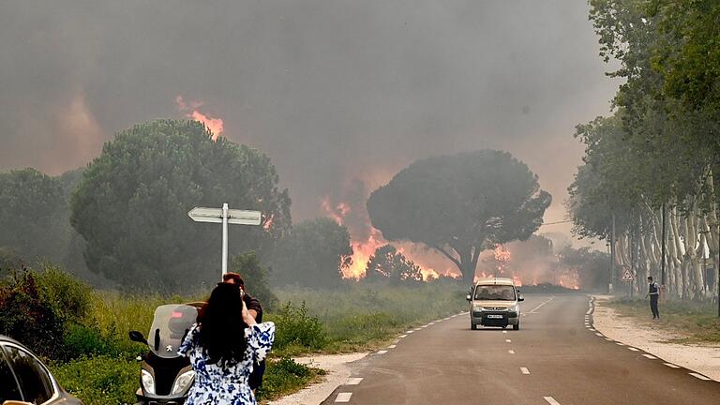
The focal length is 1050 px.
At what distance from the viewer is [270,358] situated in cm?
2288

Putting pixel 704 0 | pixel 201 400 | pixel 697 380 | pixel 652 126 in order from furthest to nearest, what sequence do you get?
pixel 652 126 → pixel 704 0 → pixel 697 380 → pixel 201 400

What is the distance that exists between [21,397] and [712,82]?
2058 centimetres

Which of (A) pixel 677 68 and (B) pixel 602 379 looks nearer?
(B) pixel 602 379

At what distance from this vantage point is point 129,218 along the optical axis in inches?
2783

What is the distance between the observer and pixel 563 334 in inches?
1388

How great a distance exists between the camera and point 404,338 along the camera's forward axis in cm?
3297

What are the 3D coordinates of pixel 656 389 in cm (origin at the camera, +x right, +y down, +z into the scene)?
(471, 297, 1673)

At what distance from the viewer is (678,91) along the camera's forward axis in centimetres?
2395

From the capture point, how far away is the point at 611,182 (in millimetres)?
65625

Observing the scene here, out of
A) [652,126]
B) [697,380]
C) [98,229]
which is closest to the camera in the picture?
[697,380]

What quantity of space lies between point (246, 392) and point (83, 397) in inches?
286

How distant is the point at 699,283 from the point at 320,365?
50.2 m

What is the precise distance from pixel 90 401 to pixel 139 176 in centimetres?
6073

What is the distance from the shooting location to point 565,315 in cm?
5338

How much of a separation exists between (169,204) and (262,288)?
24.5 meters

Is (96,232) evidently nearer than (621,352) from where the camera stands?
No

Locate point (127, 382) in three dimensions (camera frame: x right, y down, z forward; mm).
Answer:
(-3335, 2584, 15094)

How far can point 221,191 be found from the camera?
7706 centimetres

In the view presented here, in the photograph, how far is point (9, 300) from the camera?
706 inches

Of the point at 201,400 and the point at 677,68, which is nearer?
the point at 201,400

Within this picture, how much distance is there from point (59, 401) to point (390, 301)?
60917 mm

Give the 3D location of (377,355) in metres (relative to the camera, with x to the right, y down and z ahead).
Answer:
(0.42, 3.69, 25.38)
